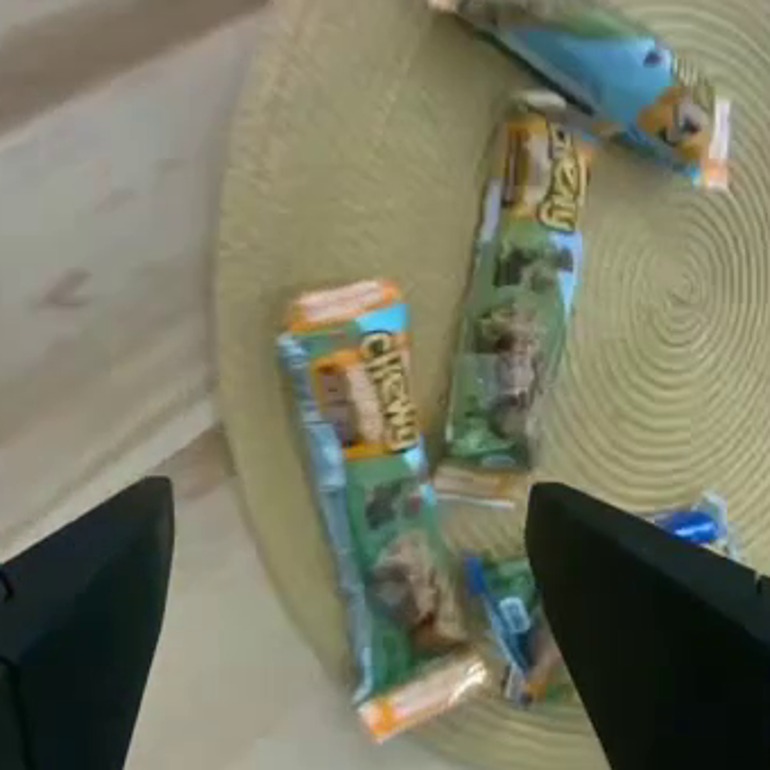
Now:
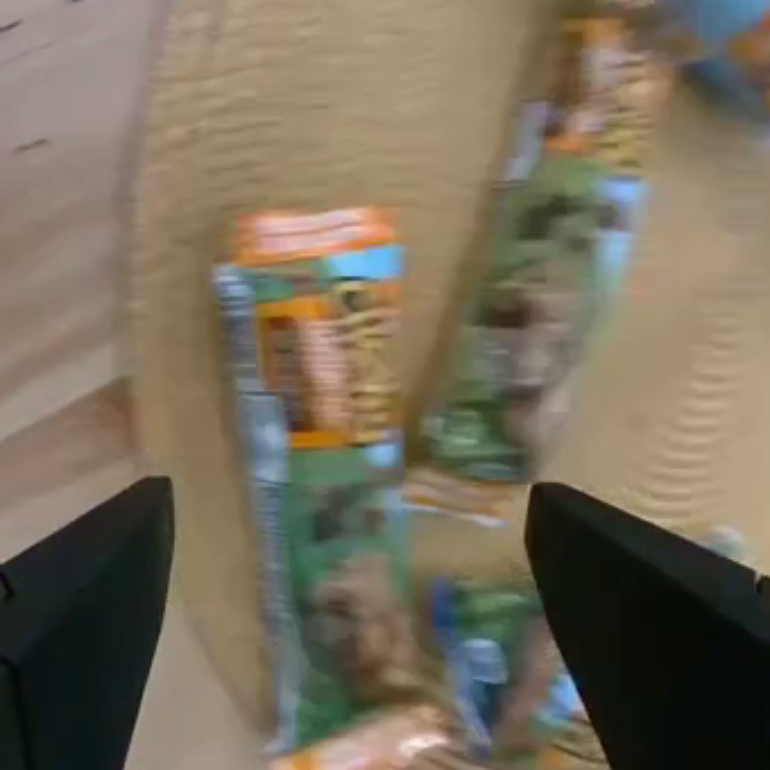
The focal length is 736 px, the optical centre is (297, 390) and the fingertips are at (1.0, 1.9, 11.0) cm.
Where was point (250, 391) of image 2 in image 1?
[311, 422]
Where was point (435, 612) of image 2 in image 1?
[471, 580]
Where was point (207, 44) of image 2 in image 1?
[254, 182]
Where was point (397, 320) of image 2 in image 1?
[408, 357]
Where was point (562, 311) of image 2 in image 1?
[535, 335]
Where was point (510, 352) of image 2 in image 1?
[499, 370]
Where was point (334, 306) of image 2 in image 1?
[364, 353]
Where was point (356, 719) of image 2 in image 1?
[418, 668]
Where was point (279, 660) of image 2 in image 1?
[354, 624]
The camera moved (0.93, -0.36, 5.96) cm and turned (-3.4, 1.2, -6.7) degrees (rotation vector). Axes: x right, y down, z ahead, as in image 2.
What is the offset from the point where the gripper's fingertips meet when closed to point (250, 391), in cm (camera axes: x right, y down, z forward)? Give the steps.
Same point in image 1: (311, 422)
Lens distortion: small
With the camera's turn undone = (311, 422) rotated by (3.4, -1.2, 6.7) degrees = (294, 379)
Disparity in x = 294 - 250 = 44 px
Pixels from centre = 294 - 297 = -3 px
Depth = (focal length × move right - pixels from centre × move ahead) / disparity = (736 × 0.93 - (-3) × 5.96) / 44 = (684.48 - (-17.88)) / 44 = 702.36 / 44 = 16.0 cm
Right of the camera = (x - centre x) × depth / focal length = (250 - 297) × 16.0 / 736 = -1.0 cm
Down from the camera = (y - centre y) × depth / focal length = (391 - 390) × 16.0 / 736 = 0.0 cm
Offset = (right, down, depth) - fingertips = (-1.0, 0.0, 16.0) - (1.0, 1.9, 11.0) = (-2.0, -1.9, 5.0) cm
Between the fingers? no
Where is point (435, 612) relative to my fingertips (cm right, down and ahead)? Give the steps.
Same point in image 1: (471, 580)
Lens distortion: small
With the camera's turn undone = (471, 580) rotated by (3.4, -1.2, 6.7) degrees = (432, 551)
Disparity in y = 551 - 612 = -61 px
Pixels from centre = 551 - 390 = 161 px
Depth = (focal length × move down - pixels from centre × move ahead) / disparity = (736 × (-0.36) - 161 × 5.96) / (-61) = (-264.96 - 959.56) / (-61) = -1224.52 / (-61) = 20.1 cm
Right of the camera = (x - centre x) × depth / focal length = (435 - 297) × 20.1 / 736 = 3.8 cm
Down from the camera = (y - centre y) × depth / focal length = (612 - 390) × 20.1 / 736 = 6.1 cm
Offset = (right, down, depth) - fingertips = (3.8, 6.1, 20.1) - (1.0, 1.9, 11.0) = (2.8, 4.2, 9.1) cm
Between the fingers? no
